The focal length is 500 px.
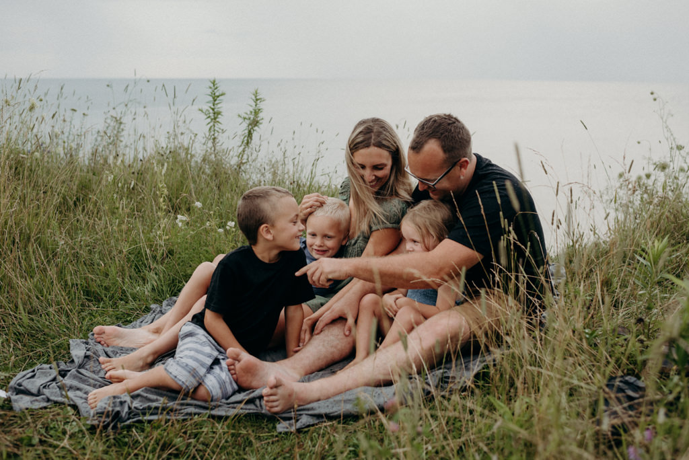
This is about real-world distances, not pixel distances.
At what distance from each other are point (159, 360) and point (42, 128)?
315cm

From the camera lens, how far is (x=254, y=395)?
8.75ft

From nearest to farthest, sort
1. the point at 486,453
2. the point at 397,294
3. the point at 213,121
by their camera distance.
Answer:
the point at 486,453 < the point at 397,294 < the point at 213,121

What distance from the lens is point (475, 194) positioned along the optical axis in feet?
9.81

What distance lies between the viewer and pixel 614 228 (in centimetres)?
395

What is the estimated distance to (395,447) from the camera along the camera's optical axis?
2.15 m

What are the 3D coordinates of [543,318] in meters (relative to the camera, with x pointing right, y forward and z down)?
(1.30, 3.26, 0.58)

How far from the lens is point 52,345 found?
330 centimetres

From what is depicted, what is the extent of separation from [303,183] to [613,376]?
405 centimetres

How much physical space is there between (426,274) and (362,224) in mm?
786

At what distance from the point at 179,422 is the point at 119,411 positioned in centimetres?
31

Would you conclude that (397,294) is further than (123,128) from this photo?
No

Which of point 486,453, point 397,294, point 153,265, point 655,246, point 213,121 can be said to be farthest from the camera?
point 213,121

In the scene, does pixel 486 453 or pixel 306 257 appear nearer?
pixel 486 453

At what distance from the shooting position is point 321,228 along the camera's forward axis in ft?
11.2

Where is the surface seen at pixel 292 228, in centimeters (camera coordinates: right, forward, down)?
(-31, 292, -1)

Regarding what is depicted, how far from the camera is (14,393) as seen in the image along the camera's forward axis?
272 cm

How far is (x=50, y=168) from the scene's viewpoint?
15.6ft

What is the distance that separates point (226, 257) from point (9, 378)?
4.92ft

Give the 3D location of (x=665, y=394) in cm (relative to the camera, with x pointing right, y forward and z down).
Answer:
(130, 201, 66)

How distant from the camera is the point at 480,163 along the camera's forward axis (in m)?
3.18

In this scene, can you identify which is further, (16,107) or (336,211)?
(16,107)

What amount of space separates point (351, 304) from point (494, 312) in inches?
37.7
